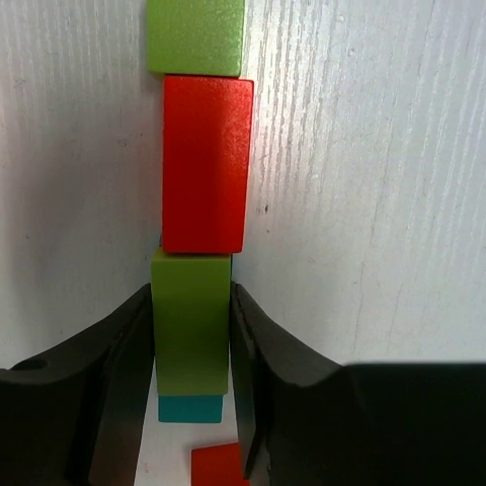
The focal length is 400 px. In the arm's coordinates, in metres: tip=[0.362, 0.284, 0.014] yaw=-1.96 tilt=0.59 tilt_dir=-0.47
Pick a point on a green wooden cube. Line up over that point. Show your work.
Green wooden cube: at (194, 35)
Where the gripper would land: (193, 293)
Error right in the picture ≈ 0.001 m
Error up in the picture ≈ 0.082 m
Picture right, in the arm's axes = (cos(yaw), sin(yaw)) = (cos(-1.96), sin(-1.96)) = (-0.379, -0.925)
Picture up, in the arm's axes = (-sin(yaw), cos(yaw)) = (0.925, -0.379)
Move = error right × picture right + error up × picture up = 0.001 × (-0.379, -0.925) + 0.082 × (0.925, -0.379) = (0.075, -0.032) m
Goal = tip + move = (0.362, 0.284) + (0.075, -0.032) = (0.437, 0.252) m
Distance to move = √(0.075² + (-0.032)²) = 0.082 m
Lined up before moving (within 0.02 m)? 0.082 ≥ 0.02, so no
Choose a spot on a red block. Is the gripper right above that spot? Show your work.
Red block: at (208, 110)
Where the gripper would land: (193, 293)
Error right in the picture ≈ 0.004 m
Error up in the picture ≈ 0.063 m
Picture right, in the arm's axes = (cos(yaw), sin(yaw)) = (cos(-1.96), sin(-1.96)) = (-0.379, -0.925)
Picture up, in the arm's axes = (-sin(yaw), cos(yaw)) = (0.925, -0.379)
Move = error right × picture right + error up × picture up = 0.004 × (-0.379, -0.925) + 0.063 × (0.925, -0.379) = (0.057, -0.028) m
Goal = tip + move = (0.362, 0.284) + (0.057, -0.028) = (0.419, 0.256) m
Distance to move = √(0.057² + (-0.028)²) = 0.064 m
Lined up (within 0.02 m)? 0.064 ≥ 0.02, so no
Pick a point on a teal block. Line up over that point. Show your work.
Teal block: at (199, 409)
Where the gripper would land: (193, 293)
Error right in the picture ≈ 0.003 m
Error up in the picture ≈ -0.043 m
Picture right, in the arm's axes = (cos(yaw), sin(yaw)) = (cos(-1.96), sin(-1.96)) = (-0.379, -0.925)
Picture up, in the arm's axes = (-sin(yaw), cos(yaw)) = (0.925, -0.379)
Move = error right × picture right + error up × picture up = 0.003 × (-0.379, -0.925) + (-0.043) × (0.925, -0.379) = (-0.041, 0.014) m
Goal = tip + move = (0.362, 0.284) + (-0.041, 0.014) = (0.321, 0.298) m
Distance to move = √((-0.041)² + 0.014²) = 0.043 m
Lined up before moving (within 0.02 m)? 0.043 ≥ 0.02, so no
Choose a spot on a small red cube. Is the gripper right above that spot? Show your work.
Small red cube: at (215, 465)
Where the gripper would land: (193, 293)
Error right in the picture ≈ 0.009 m
Error up in the picture ≈ -0.077 m
Picture right, in the arm's axes = (cos(yaw), sin(yaw)) = (cos(-1.96), sin(-1.96)) = (-0.379, -0.925)
Picture up, in the arm's axes = (-sin(yaw), cos(yaw)) = (0.925, -0.379)
Move = error right × picture right + error up × picture up = 0.009 × (-0.379, -0.925) + (-0.077) × (0.925, -0.379) = (-0.075, 0.021) m
Goal = tip + move = (0.362, 0.284) + (-0.075, 0.021) = (0.287, 0.305) m
Distance to move = √((-0.075)² + 0.021²) = 0.078 m
Lined up (within 0.02 m)? 0.078 ≥ 0.02, so no
